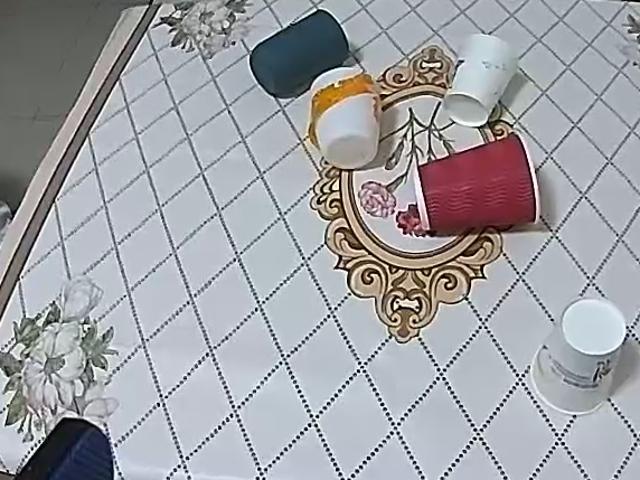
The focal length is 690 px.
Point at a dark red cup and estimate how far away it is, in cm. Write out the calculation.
Position in the image: (481, 187)
Endpoints: (423, 204), (534, 176)
Size in pixels = sqrt((534 - 423)**2 + (204 - 176)**2) = 114 px
Real size ~ 10.6 cm
Depth = focal length * real size / size in pixels = 690 * 10.6 / 114 = 64.2 cm
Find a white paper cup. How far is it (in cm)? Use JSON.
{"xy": [575, 364], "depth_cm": 50.7}
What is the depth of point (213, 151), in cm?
76.4
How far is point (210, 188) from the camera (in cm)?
72.8
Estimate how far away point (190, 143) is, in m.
0.773
